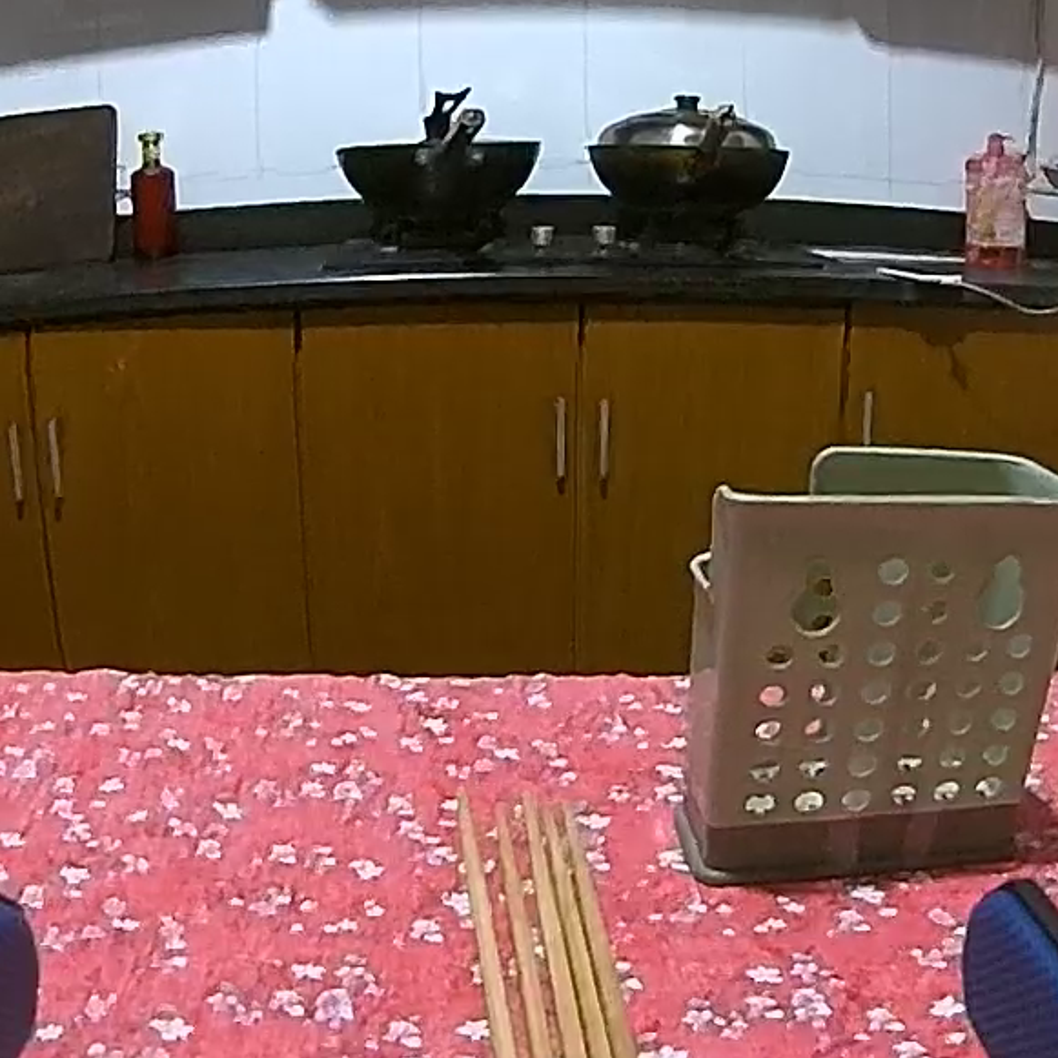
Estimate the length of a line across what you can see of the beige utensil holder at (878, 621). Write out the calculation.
Actual size: about 15.7 cm
Edge pixels: (872, 871), (896, 448)
Size in pixels = sqrt((896 - 872)^2 + (871 - 448)^2) = 424 px
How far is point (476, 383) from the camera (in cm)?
149.0
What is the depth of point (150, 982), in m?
0.330
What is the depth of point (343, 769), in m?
0.468
